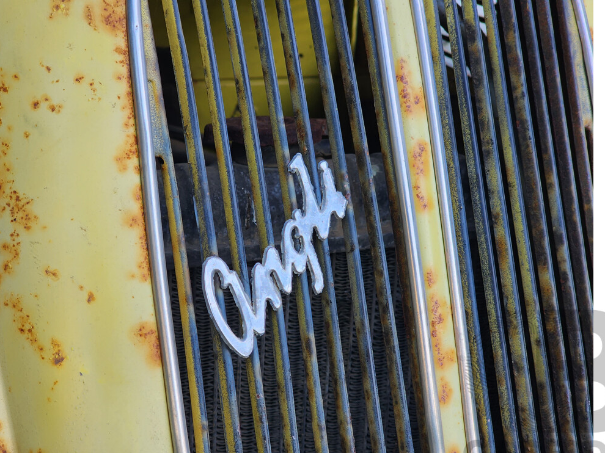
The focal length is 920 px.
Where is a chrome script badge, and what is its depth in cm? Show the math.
Position in the image: (274, 263)
Edges: (223, 338), (332, 177)
Apparent span = sqrt((332 - 223)^2 + (338 - 177)^2) = 194 px
Actual span ≈ 12.0 cm
Distance from the camera = focal length * actual span / apparent span = 920 * 12.0 / 194 = 56.9 cm
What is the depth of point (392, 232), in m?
0.623
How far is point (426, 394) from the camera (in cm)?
60.3
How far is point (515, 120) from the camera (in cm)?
67.2
